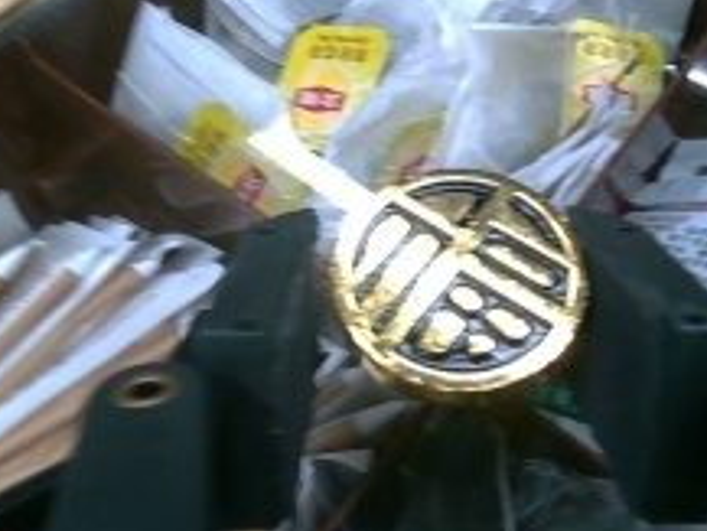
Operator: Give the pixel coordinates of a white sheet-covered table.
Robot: Not in view
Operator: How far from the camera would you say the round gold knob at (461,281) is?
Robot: Around 8.9 centimeters
